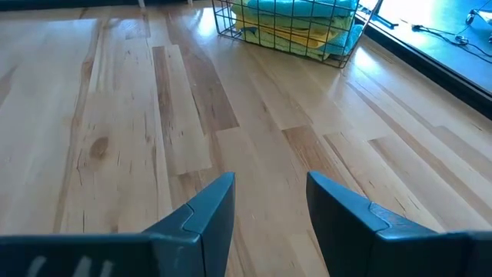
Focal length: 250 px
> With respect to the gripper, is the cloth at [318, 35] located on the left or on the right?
It's right for the cloth at [318, 35].
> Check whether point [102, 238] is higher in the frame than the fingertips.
No.
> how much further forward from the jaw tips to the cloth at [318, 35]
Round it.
33 cm or so.
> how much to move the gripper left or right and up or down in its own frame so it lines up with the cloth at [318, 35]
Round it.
Move the gripper 9 cm to the right and 7 cm up.
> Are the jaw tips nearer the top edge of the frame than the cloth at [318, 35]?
No.
